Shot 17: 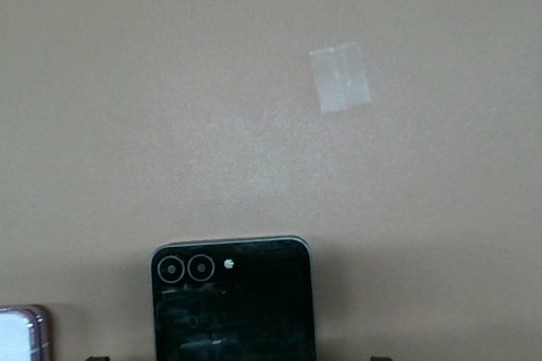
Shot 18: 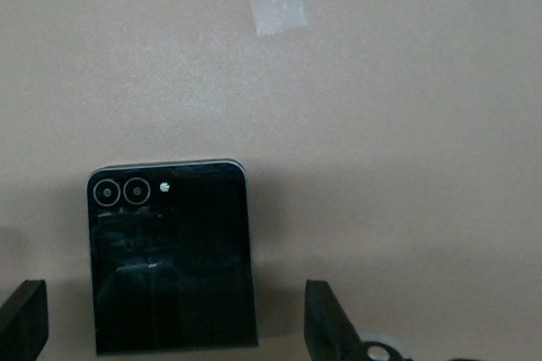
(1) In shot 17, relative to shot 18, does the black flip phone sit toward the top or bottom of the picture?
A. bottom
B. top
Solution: A.
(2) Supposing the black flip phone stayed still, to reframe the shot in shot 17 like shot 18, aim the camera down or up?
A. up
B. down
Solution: B.
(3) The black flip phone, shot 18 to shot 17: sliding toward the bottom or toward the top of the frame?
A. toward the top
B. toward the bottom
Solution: B.
